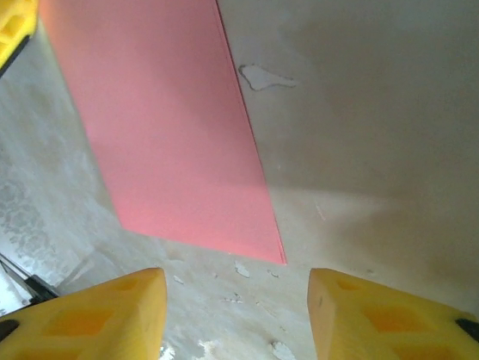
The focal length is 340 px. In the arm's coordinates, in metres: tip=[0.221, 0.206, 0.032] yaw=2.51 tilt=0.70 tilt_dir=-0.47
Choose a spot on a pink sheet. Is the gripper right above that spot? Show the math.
Pink sheet: pixel (131, 17)
Spot straight below the gripper: (283, 237)
Gap right in the picture ≈ -0.062 m
Gap up in the picture ≈ 0.060 m
Picture right, in the arm's axes = (cos(yaw), sin(yaw)) = (cos(2.51), sin(2.51)) = (-0.807, 0.590)
Picture up, in the arm's axes = (-sin(yaw), cos(yaw)) = (-0.590, -0.807)
Move = gap right × picture right + gap up × picture up = -0.062 × (-0.807, 0.590) + 0.060 × (-0.590, -0.807) = (0.015, -0.085) m
New position = tip + move = (0.221, 0.206) + (0.015, -0.085) = (0.236, 0.121) m
Distance to move = √(0.015² + (-0.085)²) = 0.086 m
Lined up (within 0.02 m)? 0.086 ≥ 0.02, so no
